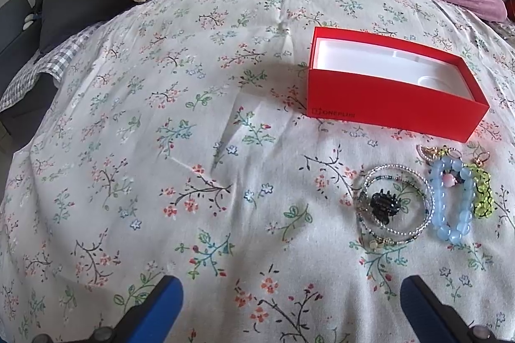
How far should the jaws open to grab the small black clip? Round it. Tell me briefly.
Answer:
Probably around 0.02 m.
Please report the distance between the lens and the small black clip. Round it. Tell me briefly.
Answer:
0.19 m, roughly.
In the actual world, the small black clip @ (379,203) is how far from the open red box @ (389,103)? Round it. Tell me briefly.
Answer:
Estimated: 0.10 m.
